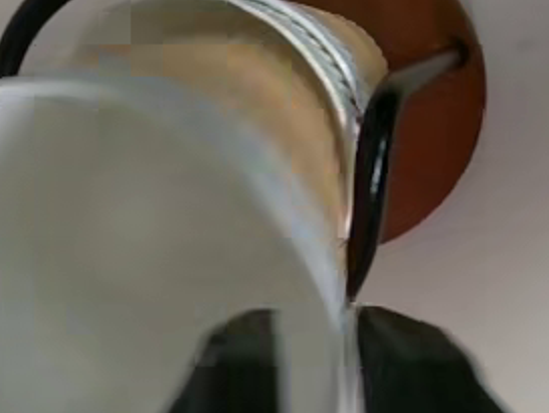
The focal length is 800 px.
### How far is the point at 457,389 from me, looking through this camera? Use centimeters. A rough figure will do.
Approximately 8 cm.

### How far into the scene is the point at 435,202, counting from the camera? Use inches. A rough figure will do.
Approximately 10 in.

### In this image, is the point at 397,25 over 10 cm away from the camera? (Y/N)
Y.

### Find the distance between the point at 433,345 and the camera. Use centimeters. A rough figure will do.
Approximately 8 cm.

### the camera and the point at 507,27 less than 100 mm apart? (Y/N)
N.

